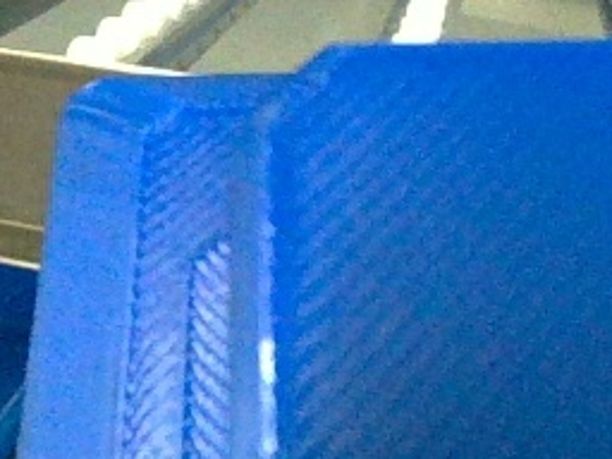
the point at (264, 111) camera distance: 72mm
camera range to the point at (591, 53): 77mm
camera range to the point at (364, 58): 75mm
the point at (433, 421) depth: 61mm
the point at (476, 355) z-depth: 64mm
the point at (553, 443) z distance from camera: 62mm
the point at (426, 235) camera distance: 67mm
